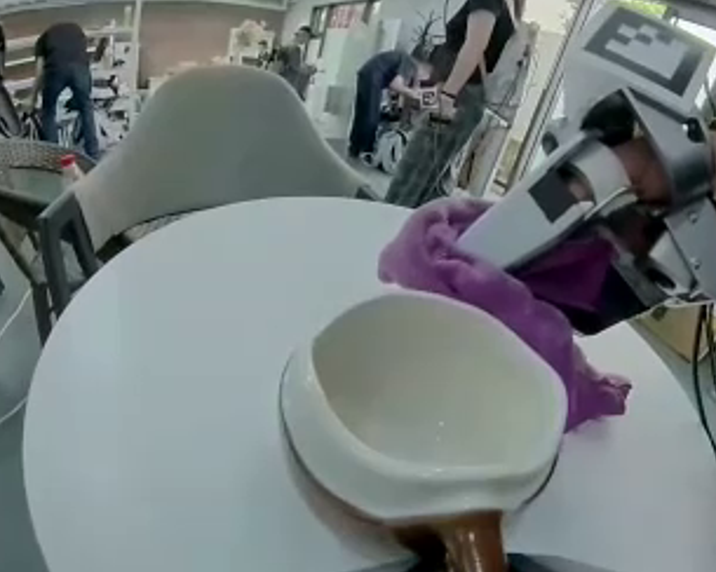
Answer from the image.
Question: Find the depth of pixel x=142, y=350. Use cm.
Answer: Approximately 19.0 cm.

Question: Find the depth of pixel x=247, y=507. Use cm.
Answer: Approximately 13.3 cm.

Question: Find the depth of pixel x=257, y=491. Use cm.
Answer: Approximately 14.0 cm.

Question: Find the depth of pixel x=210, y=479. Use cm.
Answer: Approximately 14.1 cm.

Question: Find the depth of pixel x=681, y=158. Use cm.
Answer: Approximately 10.8 cm.

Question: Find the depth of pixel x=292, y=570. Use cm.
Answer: Approximately 11.3 cm.

